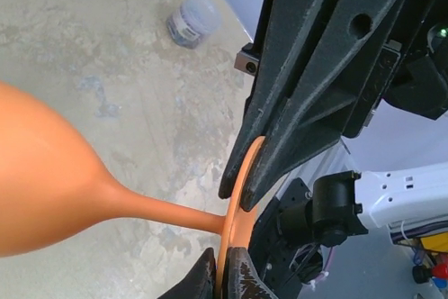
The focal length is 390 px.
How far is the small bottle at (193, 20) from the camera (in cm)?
56.3
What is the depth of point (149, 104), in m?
0.506
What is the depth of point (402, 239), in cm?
84.9
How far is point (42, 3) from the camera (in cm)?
43.9
